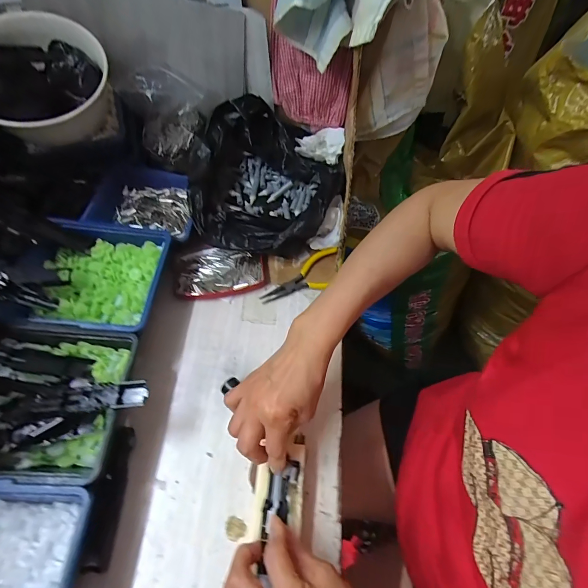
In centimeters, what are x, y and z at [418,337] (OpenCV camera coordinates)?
(33.1, 11.7, 91.2)

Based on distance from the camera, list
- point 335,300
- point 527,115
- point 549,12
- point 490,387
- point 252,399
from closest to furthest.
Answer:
point 490,387 → point 252,399 → point 335,300 → point 527,115 → point 549,12

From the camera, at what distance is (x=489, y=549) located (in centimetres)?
24.2

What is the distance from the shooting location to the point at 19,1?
17.30 inches

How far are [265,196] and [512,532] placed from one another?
1.614 feet

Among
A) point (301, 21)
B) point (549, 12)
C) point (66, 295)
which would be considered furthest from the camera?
point (549, 12)

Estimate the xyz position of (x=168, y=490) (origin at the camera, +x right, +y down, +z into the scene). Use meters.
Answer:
(-0.127, 0.199, 0.347)

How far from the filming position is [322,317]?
12.79 inches

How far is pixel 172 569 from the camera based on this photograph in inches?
12.33

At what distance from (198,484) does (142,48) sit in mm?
566

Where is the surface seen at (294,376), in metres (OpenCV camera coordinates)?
(0.001, 0.071, 0.297)

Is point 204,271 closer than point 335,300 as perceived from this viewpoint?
No

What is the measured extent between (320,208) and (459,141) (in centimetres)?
32.5

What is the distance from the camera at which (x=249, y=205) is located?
1.778 ft

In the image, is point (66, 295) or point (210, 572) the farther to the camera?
point (66, 295)

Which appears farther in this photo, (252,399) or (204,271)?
(204,271)

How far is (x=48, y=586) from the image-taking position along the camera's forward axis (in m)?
0.277

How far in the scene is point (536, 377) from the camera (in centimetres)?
22.6

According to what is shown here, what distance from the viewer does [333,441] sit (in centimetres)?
36.9

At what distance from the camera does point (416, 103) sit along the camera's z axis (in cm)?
46.9

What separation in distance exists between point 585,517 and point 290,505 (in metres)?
0.221

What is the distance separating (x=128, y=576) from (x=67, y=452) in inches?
5.03

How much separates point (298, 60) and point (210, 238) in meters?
0.272
